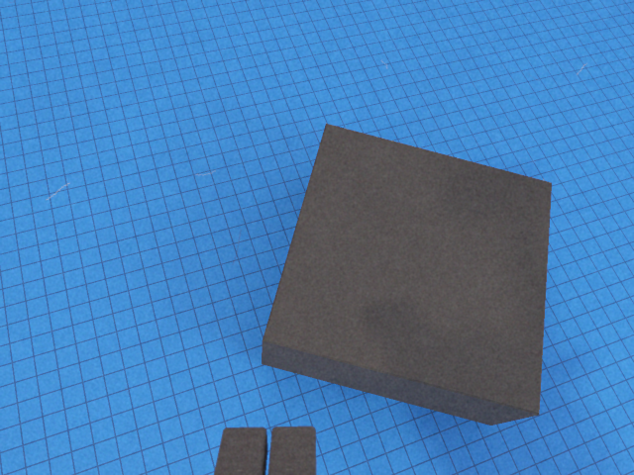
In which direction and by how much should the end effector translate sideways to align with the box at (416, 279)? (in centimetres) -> 6.1 centimetres right, roughly.
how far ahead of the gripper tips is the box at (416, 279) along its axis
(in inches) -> Around 5.7 inches forward.
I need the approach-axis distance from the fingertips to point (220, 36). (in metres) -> 0.329 metres.
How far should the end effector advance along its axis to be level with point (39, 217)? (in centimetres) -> Looks like 20.9 centimetres.
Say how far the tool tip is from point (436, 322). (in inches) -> It measures 6.1 inches.
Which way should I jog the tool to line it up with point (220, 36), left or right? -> That's left.
